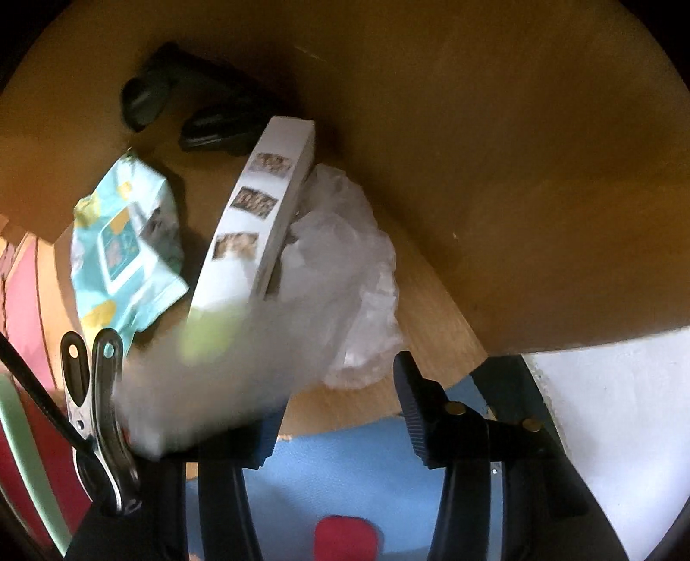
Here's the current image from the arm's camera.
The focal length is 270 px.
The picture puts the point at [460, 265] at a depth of 18.4cm.
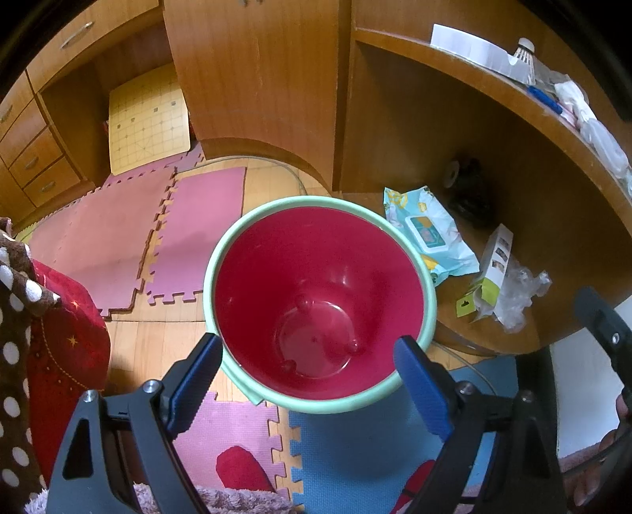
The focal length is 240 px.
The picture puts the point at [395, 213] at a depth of 43.0cm.
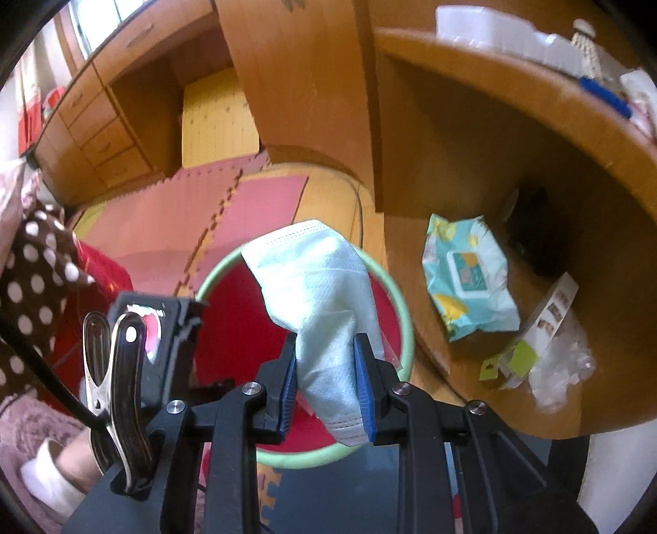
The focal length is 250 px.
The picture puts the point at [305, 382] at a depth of 11.0cm.
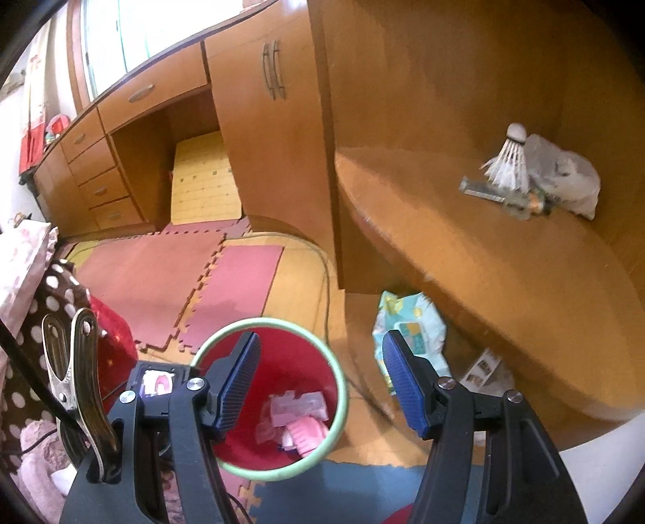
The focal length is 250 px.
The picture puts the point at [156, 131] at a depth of 91.6cm.
